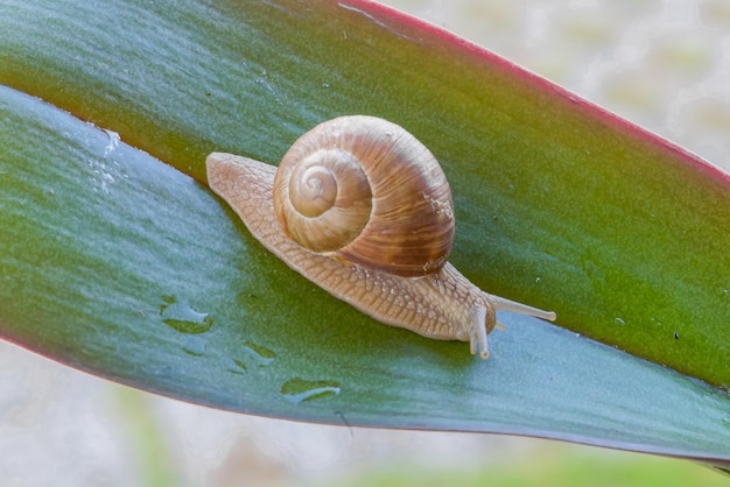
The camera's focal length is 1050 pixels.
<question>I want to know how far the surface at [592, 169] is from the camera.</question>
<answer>22.7 centimetres</answer>
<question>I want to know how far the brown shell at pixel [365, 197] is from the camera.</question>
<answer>22.2 centimetres</answer>
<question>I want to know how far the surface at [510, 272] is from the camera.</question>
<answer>22.8 centimetres</answer>
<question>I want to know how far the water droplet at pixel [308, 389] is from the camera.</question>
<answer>20.4 centimetres</answer>
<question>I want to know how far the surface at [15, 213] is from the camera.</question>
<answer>20.4 centimetres</answer>
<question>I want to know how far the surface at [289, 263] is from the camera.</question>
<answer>22.4 centimetres</answer>
